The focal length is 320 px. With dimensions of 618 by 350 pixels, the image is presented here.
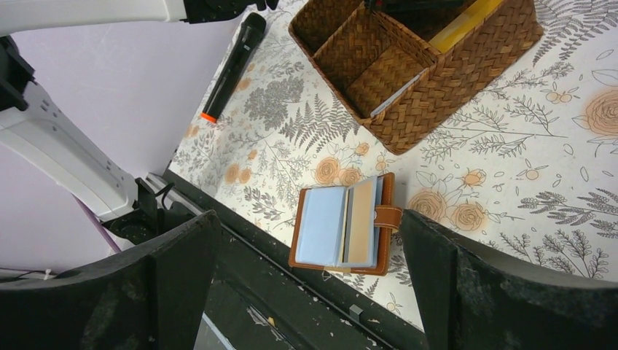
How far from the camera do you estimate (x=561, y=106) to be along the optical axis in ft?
0.910

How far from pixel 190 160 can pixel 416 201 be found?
1.698 feet

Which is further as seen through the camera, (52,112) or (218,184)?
(218,184)

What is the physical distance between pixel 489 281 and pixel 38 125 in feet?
1.433

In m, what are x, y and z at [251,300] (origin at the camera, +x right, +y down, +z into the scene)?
(-0.083, 0.166, 0.430)

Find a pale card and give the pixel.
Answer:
(396, 94)

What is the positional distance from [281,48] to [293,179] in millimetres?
292

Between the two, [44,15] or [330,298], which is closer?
[44,15]

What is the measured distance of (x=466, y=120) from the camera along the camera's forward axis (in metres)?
0.328

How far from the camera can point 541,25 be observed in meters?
0.312

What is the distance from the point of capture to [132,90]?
0.727 meters

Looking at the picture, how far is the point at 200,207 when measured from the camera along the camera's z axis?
0.597 meters

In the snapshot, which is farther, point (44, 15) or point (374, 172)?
point (374, 172)

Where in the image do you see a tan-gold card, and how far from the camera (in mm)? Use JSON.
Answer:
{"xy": [361, 222], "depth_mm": 333}

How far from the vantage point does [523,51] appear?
1.018ft

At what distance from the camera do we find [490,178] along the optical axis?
0.966 feet

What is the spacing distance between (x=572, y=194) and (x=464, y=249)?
0.228m

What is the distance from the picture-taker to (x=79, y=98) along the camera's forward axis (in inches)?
26.19

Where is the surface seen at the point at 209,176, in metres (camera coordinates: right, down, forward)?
(-0.199, -0.005, 0.612)
